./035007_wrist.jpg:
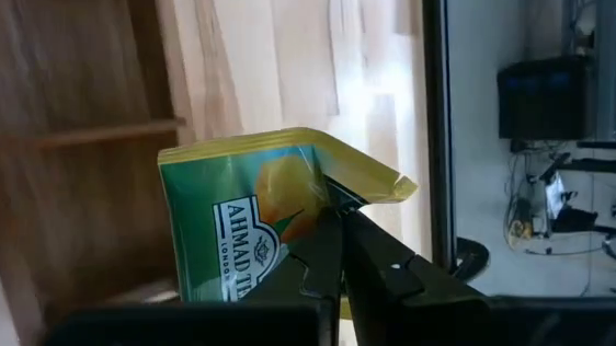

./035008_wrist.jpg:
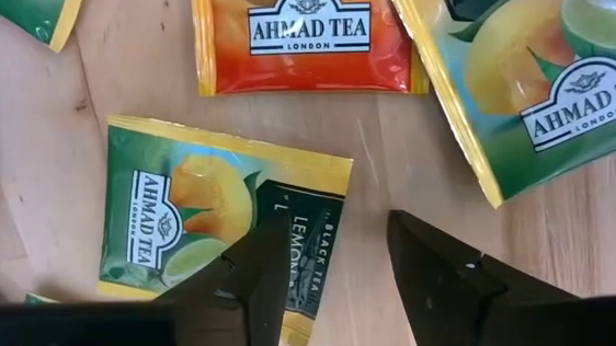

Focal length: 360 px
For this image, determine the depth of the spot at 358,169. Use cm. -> 10.6cm
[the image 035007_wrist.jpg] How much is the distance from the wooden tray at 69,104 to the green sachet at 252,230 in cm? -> 13.2cm
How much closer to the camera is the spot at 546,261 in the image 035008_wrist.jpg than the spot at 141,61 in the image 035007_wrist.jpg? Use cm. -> 8.6cm
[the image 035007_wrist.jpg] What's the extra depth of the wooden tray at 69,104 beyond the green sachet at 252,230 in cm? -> 7.0cm
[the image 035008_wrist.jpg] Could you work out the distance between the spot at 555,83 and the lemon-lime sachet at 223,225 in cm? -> 10.2cm
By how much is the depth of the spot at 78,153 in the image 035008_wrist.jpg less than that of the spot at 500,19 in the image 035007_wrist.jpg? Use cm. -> 203.9cm
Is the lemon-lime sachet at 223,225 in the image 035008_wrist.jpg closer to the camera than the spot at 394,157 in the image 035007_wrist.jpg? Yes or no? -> Yes
